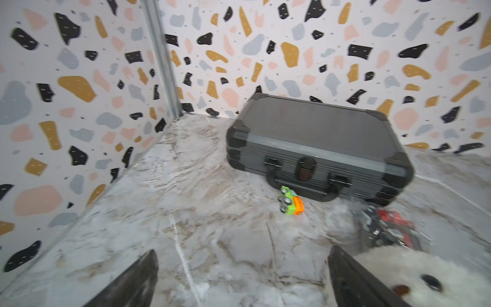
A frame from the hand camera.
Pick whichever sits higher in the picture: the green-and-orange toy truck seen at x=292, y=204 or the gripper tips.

In the picture, the green-and-orange toy truck seen at x=292, y=204 appears higher than the gripper tips.

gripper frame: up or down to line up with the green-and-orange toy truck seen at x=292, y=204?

You'd move down.

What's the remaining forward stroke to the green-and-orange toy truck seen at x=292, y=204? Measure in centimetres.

Still 18.6 centimetres.

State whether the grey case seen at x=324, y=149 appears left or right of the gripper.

The grey case seen at x=324, y=149? right.

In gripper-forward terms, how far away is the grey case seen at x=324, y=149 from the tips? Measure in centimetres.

Roughly 21.5 centimetres ahead of the tips.

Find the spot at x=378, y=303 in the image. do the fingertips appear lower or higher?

The fingertips are higher in the image.

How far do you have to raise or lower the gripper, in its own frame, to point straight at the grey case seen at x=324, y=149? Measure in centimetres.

It's 3.1 centimetres down.

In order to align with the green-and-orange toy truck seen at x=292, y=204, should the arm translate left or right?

Right, no doubt.

